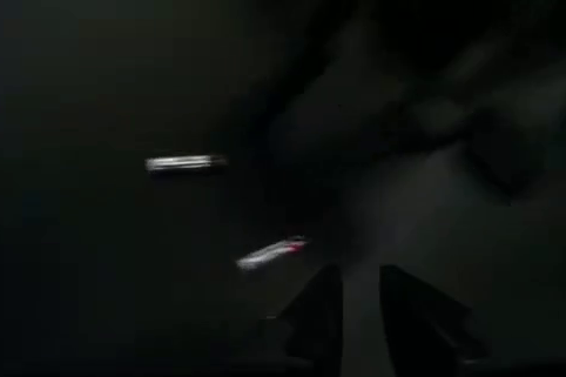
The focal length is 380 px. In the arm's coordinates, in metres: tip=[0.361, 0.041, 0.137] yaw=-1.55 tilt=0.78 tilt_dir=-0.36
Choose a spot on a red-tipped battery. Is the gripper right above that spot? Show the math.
Red-tipped battery: at (270, 253)
Where the gripper would land: (264, 321)
Offset right in the picture: about 0.000 m
Offset up in the picture: about 0.039 m
Picture right, in the arm's axes = (cos(yaw), sin(yaw)) = (cos(-1.55), sin(-1.55)) = (0.021, -1.000)
Picture up, in the arm's axes = (-sin(yaw), cos(yaw)) = (1.000, 0.021)
Move = offset right * picture right + offset up * picture up = 0.000 * (0.021, -1.000) + 0.039 * (1.000, 0.021) = (0.039, 0.001) m
Goal = tip + move = (0.361, 0.041) + (0.039, 0.001) = (0.400, 0.042) m
Length of the move = sqrt(0.039^2 + 0.001^2) = 0.039 m
Lined up (within 0.02 m)? 0.039 >= 0.02, so no
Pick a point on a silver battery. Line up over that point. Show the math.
Silver battery: at (186, 163)
Where the gripper would land: (264, 321)
Offset right in the picture: about -0.056 m
Offset up in the picture: about 0.093 m
Picture right, in the arm's axes = (cos(yaw), sin(yaw)) = (cos(-1.55), sin(-1.55)) = (0.021, -1.000)
Picture up, in the arm's axes = (-sin(yaw), cos(yaw)) = (1.000, 0.021)
Move = offset right * picture right + offset up * picture up = -0.056 * (0.021, -1.000) + 0.093 * (1.000, 0.021) = (0.092, 0.058) m
Goal = tip + move = (0.361, 0.041) + (0.092, 0.058) = (0.453, 0.099) m
Length of the move = sqrt(0.092^2 + 0.058^2) = 0.109 m
Lined up already (within 0.02 m)? 0.109 >= 0.02, so no
